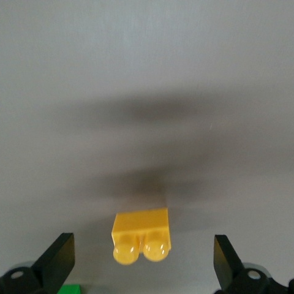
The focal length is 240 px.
* **the surface at (x=2, y=143) → the yellow block at (x=142, y=237) length:** 184 millimeters
* **the surface at (x=79, y=202) camera depth:** 289 millimeters
* **distance from camera to the surface at (x=7, y=266):** 324 millimeters
